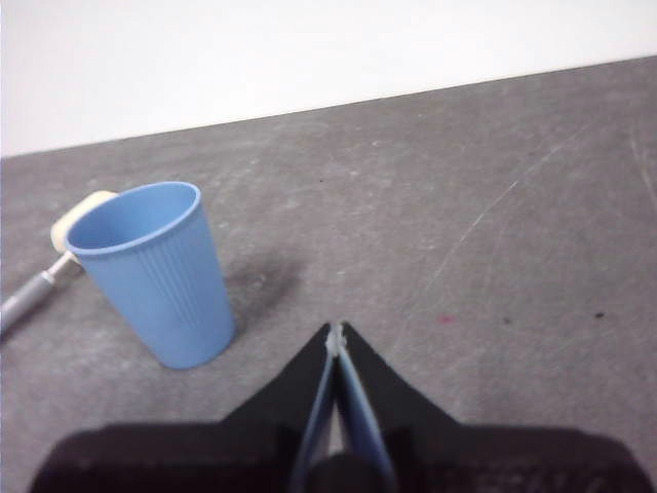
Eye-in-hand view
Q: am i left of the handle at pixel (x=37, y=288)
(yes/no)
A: no
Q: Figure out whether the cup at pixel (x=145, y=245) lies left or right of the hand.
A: left
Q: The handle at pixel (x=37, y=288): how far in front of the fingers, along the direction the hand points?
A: about 25.5cm
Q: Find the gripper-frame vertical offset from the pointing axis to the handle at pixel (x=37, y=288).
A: down 11.2cm
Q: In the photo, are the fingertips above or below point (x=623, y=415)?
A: above
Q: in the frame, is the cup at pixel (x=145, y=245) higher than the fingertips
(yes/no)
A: yes
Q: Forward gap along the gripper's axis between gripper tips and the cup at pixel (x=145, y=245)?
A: about 11.8cm
